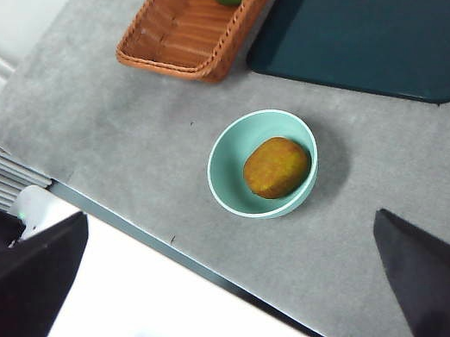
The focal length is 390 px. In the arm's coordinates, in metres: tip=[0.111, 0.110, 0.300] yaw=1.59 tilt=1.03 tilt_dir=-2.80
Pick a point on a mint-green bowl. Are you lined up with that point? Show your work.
Mint-green bowl: pixel (255, 127)
Going straight down, the gripper lands at: (382, 326)
Gap right in the image ~ -0.090 m
Gap up in the image ~ 0.202 m
Image right, in the arm's axes = (cos(yaw), sin(yaw)) = (cos(1.59), sin(1.59)) = (-0.019, 1.000)
Image up, in the arm's axes = (-sin(yaw), cos(yaw)) = (-1.000, -0.019)
Move = gap right * image right + gap up * image up = -0.090 * (-0.019, 1.000) + 0.202 * (-1.000, -0.019) = (-0.200, -0.094) m
Goal = tip + move = (0.111, 0.110) + (-0.200, -0.094) = (-0.089, 0.016) m
Length of the move = sqrt((-0.200)**2 + (-0.094)**2) = 0.221 m
Lined up (within 0.02 m)? 0.221 >= 0.02, so no
